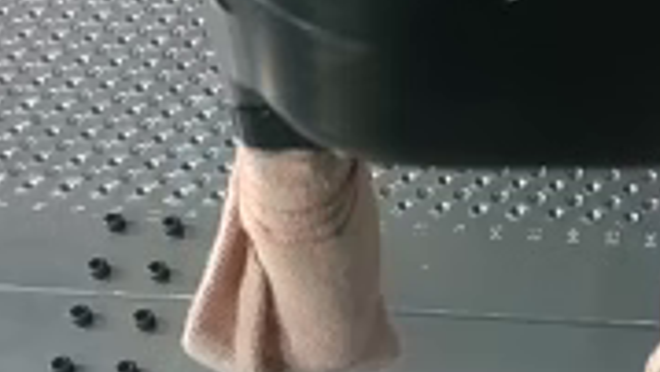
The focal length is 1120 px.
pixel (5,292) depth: 0.565 metres
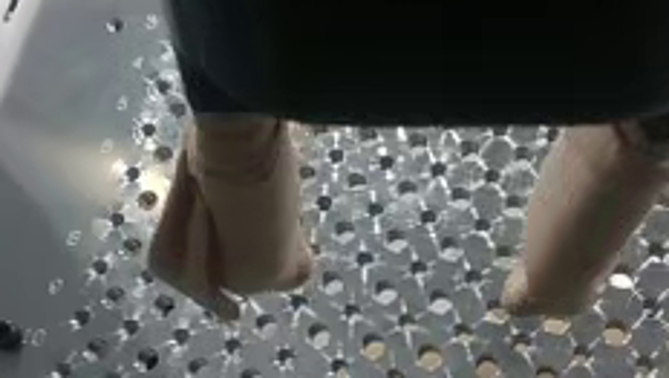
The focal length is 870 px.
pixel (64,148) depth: 0.362 metres
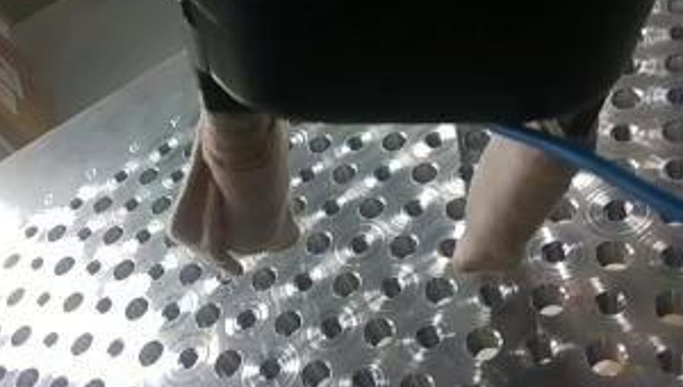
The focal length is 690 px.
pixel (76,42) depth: 1.943 metres
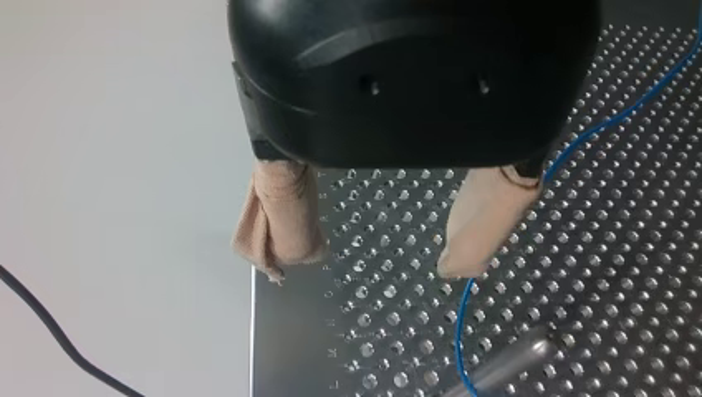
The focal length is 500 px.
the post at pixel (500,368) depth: 0.203 metres
